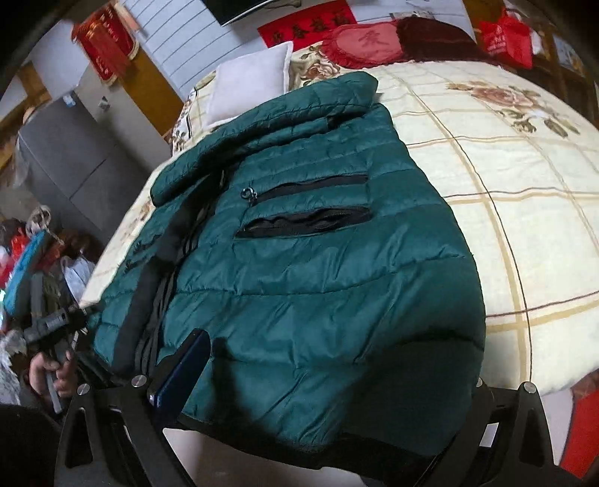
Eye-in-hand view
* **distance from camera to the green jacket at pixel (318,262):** 4.8in.
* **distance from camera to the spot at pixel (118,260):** 16.4in.
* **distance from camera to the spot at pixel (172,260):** 7.6in.
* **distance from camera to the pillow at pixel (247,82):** 27.9in.
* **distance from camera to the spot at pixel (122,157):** 43.9in.
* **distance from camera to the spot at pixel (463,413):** 1.8in.
